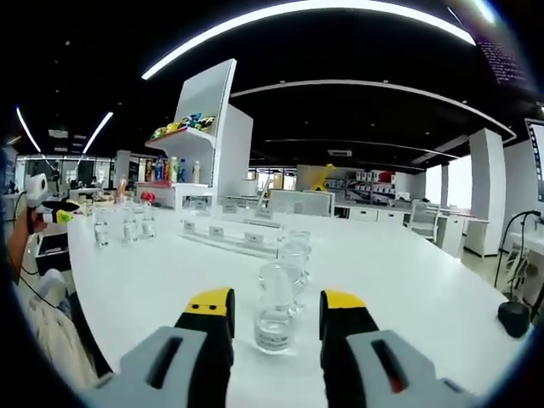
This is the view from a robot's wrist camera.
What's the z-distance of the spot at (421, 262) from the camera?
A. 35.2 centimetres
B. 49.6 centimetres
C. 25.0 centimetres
A. 35.2 centimetres
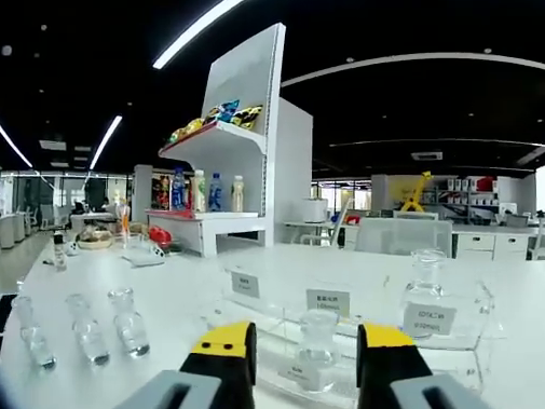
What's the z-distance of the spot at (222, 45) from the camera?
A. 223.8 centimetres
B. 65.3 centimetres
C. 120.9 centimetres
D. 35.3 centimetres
A. 223.8 centimetres
